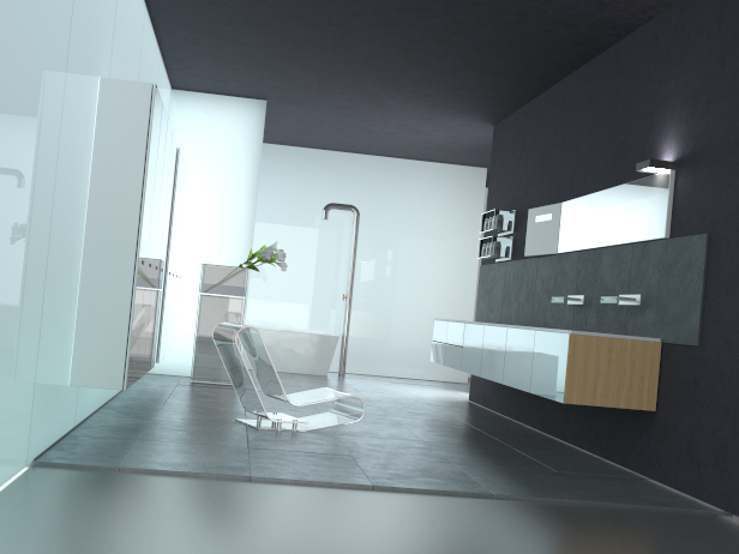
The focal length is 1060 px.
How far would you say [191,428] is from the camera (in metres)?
8.64

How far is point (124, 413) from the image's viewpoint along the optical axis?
9299 millimetres

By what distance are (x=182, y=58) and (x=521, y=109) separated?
4160 millimetres

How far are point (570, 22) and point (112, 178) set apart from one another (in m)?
4.30

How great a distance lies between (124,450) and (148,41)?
501 centimetres

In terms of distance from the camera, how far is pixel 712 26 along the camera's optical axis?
7839 mm

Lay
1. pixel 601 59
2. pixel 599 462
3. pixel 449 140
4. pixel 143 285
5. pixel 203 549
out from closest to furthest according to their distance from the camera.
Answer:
pixel 203 549, pixel 143 285, pixel 599 462, pixel 601 59, pixel 449 140

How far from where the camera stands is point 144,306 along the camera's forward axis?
334 inches

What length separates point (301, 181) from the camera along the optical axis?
1813cm

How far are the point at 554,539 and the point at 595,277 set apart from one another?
4562 millimetres

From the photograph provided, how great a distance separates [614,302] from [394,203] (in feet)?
32.4

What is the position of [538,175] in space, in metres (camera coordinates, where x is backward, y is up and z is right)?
(-12.15, 1.16, 1.92)

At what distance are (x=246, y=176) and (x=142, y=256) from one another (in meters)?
6.44

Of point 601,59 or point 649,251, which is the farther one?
point 601,59

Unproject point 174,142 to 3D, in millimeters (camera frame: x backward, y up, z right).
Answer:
(-10060, 1272, -1838)

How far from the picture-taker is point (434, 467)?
25.3 ft

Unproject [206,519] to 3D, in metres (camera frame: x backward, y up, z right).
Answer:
(-5.25, -1.20, -0.80)

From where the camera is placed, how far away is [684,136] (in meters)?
8.14

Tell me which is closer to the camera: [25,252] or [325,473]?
[25,252]

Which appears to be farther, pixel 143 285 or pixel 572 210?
pixel 572 210

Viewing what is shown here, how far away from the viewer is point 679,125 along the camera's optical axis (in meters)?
8.26

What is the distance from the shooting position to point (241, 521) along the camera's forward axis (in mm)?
5297

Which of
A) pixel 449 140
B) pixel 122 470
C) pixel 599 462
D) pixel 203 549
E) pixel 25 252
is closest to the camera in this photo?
pixel 203 549
